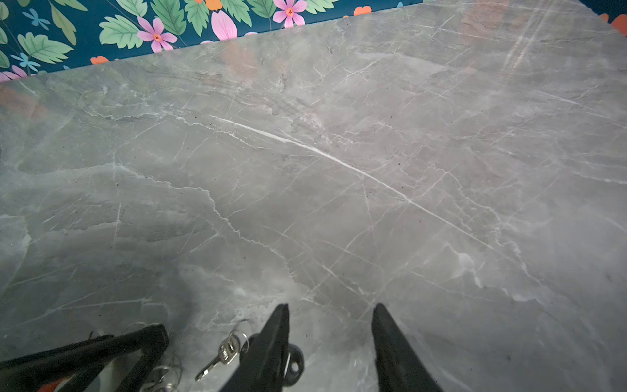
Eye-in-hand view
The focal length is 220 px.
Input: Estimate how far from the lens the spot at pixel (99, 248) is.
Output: 0.221 meters.
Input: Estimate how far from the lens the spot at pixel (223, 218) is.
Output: 0.222 meters.
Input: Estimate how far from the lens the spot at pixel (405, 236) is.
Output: 0.194 meters.
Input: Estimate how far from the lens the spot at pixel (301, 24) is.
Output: 0.407 meters.
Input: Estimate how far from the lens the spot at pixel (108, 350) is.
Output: 0.118 meters.
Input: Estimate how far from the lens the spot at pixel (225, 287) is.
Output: 0.191 meters.
